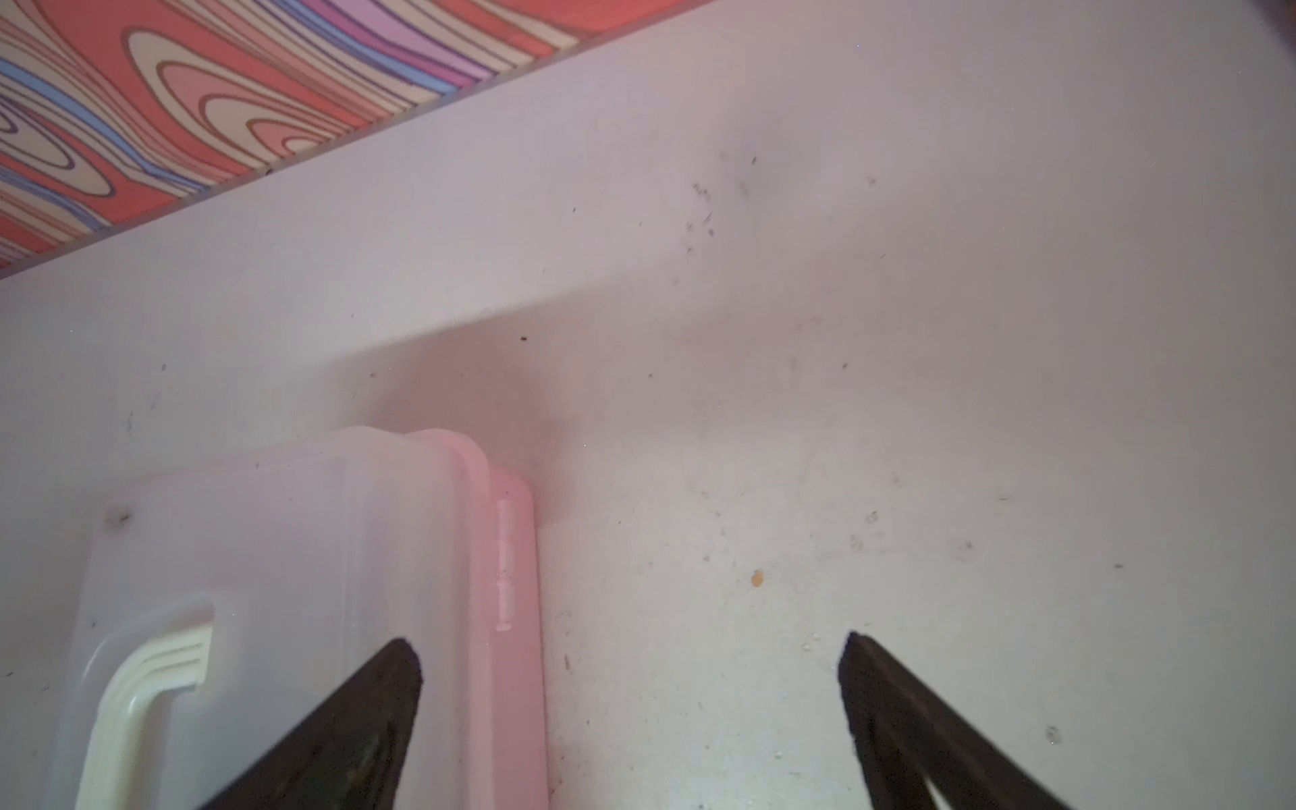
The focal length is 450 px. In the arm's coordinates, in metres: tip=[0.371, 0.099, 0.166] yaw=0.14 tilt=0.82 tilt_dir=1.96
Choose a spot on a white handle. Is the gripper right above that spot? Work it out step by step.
White handle: at (169, 662)
Spot straight below the gripper: (695, 603)
Gap right in the image ≈ -0.170 m
Gap up in the image ≈ -0.010 m
Image right, in the arm's axes = (cos(yaw), sin(yaw)) = (cos(0.14), sin(0.14)) = (0.990, 0.140)
Image up, in the arm's axes = (-sin(yaw), cos(yaw)) = (-0.140, 0.990)
Move = gap right × image right + gap up × image up = -0.170 × (0.990, 0.140) + (-0.010) × (-0.140, 0.990) = (-0.167, -0.034) m
New position = tip + move = (0.371, 0.099) + (-0.167, -0.034) = (0.204, 0.065) m
Distance to move = √((-0.167)² + (-0.034)²) = 0.170 m
Lined up (within 0.02 m)? 0.170 ≥ 0.02, so no
